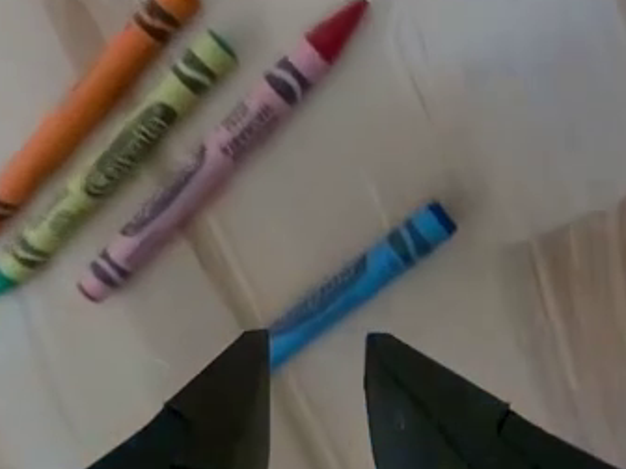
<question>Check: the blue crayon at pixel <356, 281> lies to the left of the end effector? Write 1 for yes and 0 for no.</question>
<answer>0</answer>
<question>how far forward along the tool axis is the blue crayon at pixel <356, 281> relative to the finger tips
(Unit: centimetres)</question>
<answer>Looks like 2.7cm.</answer>
